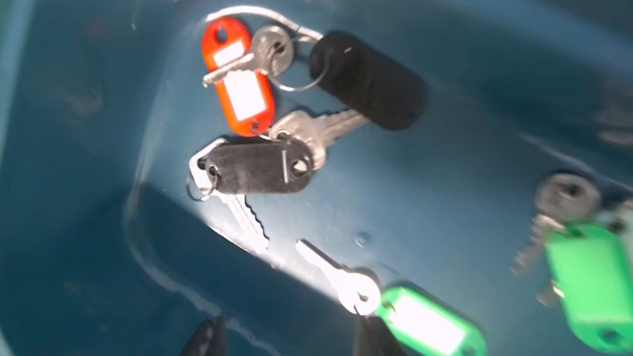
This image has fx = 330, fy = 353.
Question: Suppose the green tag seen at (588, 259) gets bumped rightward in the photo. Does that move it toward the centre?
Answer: no

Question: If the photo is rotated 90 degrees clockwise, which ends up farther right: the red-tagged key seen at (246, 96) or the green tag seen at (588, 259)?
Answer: the red-tagged key

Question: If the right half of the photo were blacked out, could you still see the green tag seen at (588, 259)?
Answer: no

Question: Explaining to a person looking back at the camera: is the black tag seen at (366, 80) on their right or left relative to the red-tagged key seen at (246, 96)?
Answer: left

